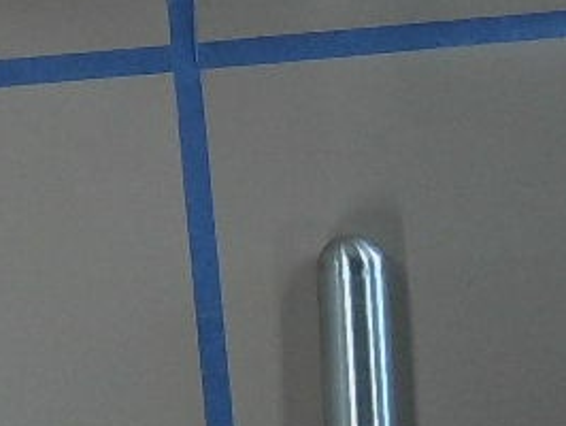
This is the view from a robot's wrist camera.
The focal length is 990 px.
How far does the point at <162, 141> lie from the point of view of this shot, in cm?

Approx. 36 cm.

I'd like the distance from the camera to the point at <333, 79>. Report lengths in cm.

Approx. 37 cm.

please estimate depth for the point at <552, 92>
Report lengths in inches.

Approx. 15 in.

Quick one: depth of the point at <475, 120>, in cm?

Approx. 37 cm.

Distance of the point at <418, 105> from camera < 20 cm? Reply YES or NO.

NO.

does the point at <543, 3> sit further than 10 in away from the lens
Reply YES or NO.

YES.

